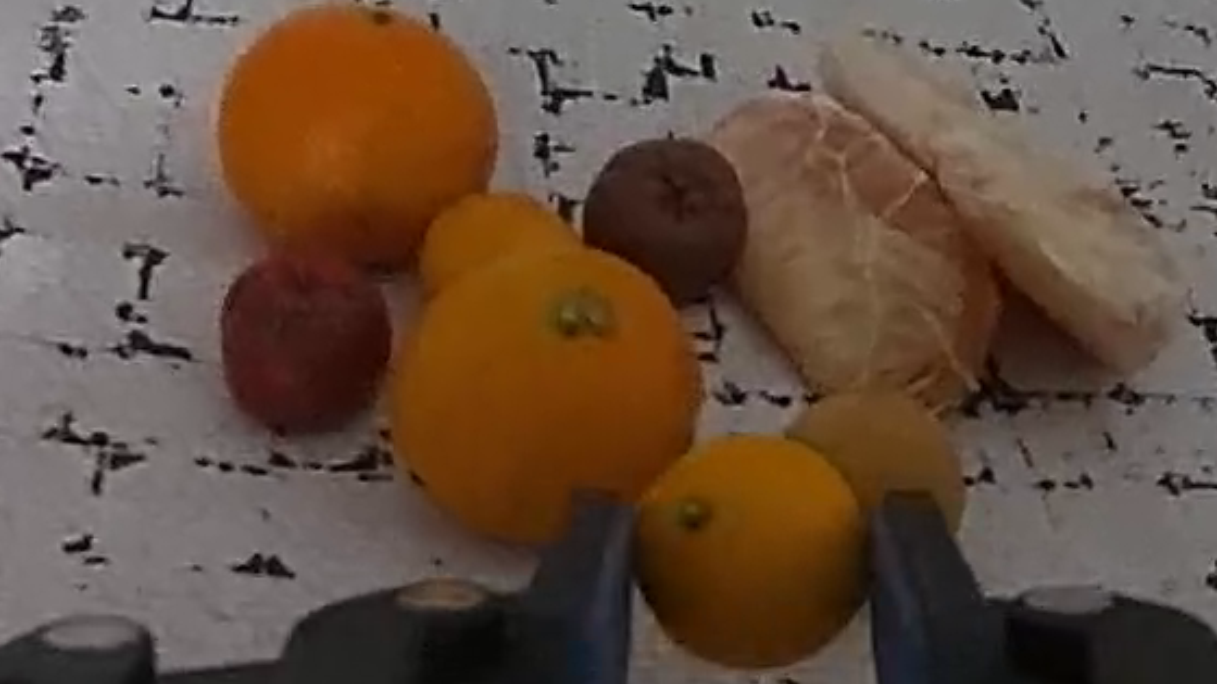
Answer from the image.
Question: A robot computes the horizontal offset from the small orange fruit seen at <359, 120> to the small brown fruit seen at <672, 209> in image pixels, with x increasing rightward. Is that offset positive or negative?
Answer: positive

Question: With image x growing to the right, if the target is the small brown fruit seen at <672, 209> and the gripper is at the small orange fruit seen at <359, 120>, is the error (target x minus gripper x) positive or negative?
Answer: positive

